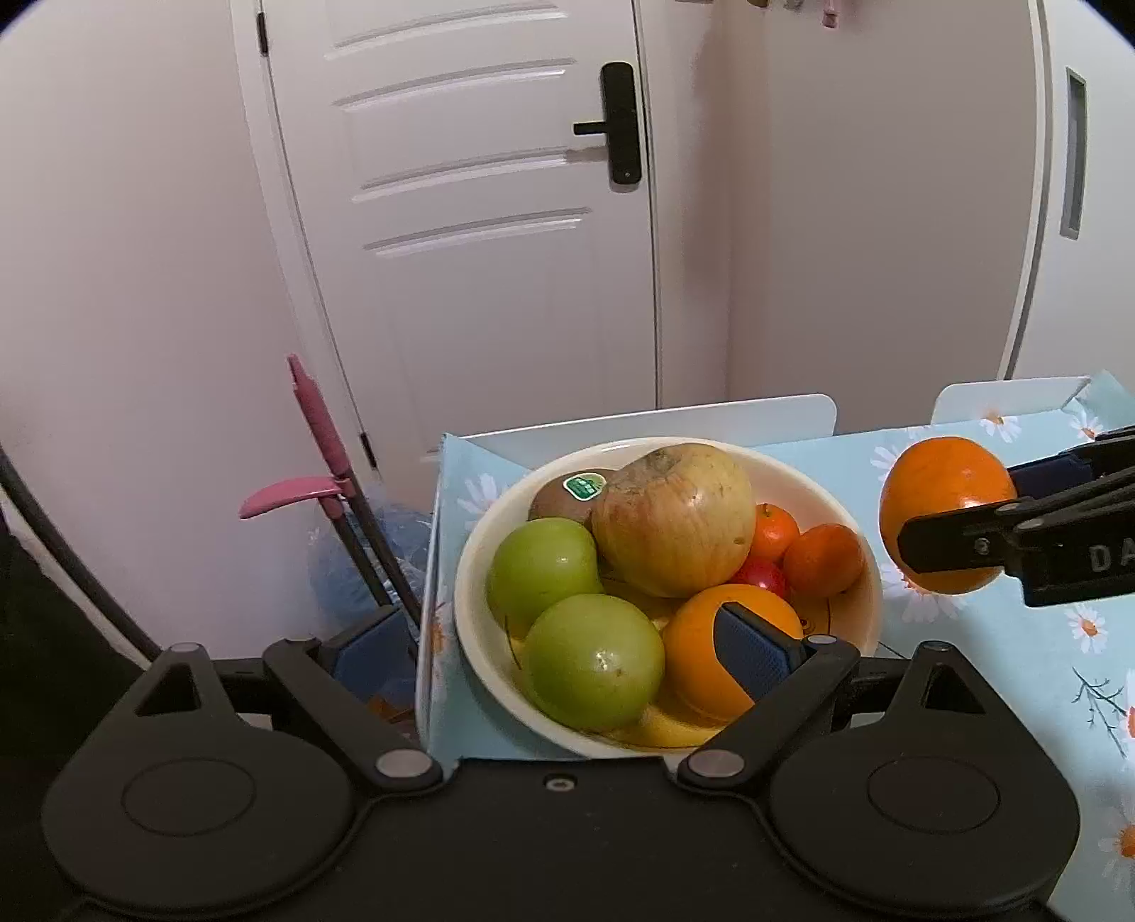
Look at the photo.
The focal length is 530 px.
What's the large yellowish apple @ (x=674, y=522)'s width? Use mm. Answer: 71 mm
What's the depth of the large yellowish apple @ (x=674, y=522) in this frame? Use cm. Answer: 20.5 cm
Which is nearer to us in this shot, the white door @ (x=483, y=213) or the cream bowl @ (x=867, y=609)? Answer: the cream bowl
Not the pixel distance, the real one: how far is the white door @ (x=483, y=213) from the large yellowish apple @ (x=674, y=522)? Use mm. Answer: 1018 mm
